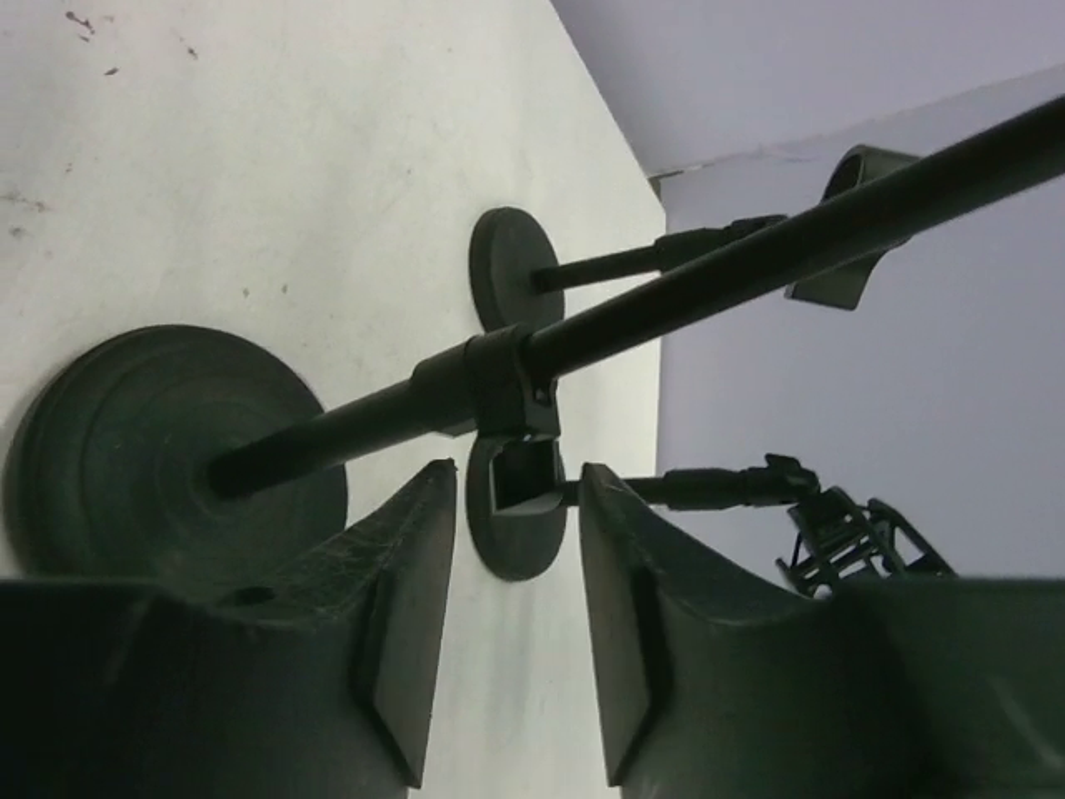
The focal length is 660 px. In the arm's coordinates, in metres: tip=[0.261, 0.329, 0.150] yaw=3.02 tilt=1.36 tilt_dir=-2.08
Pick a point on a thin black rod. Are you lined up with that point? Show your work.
Thin black rod: at (1015, 157)
Spot straight below the gripper: (516, 479)
Offset right in the picture ~ -0.018 m (measured parallel to the ground, though from here the point appears right of the landing spot)
Offset up in the picture ~ 0.040 m
Picture right, in the arm's axes = (cos(yaw), sin(yaw)) = (cos(3.02), sin(3.02)) = (-0.993, 0.121)
Picture up, in the arm's axes = (-sin(yaw), cos(yaw)) = (-0.121, -0.993)
Move = offset right * picture right + offset up * picture up = -0.018 * (-0.993, 0.121) + 0.040 * (-0.121, -0.993) = (0.013, -0.042) m
Target = tip + move = (0.261, 0.329) + (0.013, -0.042) = (0.274, 0.287) m
Distance to move = sqrt(0.013**2 + (-0.042)**2) = 0.044 m
Lined up (within 0.02 m)? 0.044 >= 0.02, so no
